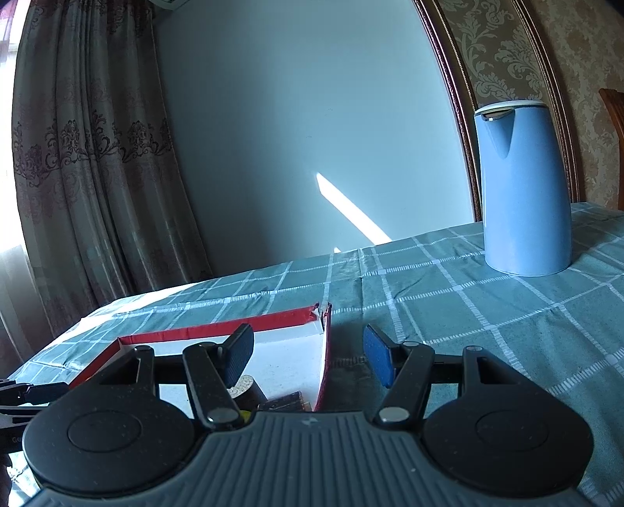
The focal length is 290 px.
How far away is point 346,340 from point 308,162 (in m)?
0.902

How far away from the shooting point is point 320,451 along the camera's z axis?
0.153 feet

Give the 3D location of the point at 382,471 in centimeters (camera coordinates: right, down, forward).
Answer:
(1.3, 3.7, 4.0)

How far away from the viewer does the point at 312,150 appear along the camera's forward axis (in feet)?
3.462

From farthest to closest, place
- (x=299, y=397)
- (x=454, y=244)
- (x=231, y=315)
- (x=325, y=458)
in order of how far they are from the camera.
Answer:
(x=454, y=244) → (x=231, y=315) → (x=299, y=397) → (x=325, y=458)

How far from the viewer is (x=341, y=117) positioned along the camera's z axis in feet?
3.174

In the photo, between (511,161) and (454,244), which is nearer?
(511,161)

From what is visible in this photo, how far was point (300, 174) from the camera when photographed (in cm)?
110.4

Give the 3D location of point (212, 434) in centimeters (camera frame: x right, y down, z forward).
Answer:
(-1.9, 3.5, 4.9)

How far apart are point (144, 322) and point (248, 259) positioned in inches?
33.41

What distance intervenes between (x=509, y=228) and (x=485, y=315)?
13.5 centimetres

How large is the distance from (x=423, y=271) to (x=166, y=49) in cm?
161.4

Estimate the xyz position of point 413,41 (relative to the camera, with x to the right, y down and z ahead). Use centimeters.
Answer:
(36.5, -75.7, 75.4)

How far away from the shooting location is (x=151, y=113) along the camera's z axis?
1161 mm

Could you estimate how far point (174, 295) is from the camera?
0.623 meters

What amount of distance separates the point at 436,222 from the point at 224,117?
3.212 ft

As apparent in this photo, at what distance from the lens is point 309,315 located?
0.322m

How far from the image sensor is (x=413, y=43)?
760 mm

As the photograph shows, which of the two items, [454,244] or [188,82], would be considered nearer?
[454,244]

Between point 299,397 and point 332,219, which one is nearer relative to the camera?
point 299,397

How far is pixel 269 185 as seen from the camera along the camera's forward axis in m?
1.171

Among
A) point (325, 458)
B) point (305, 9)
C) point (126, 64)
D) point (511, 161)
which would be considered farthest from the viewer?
point (126, 64)

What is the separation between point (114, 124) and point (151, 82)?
1.340 feet
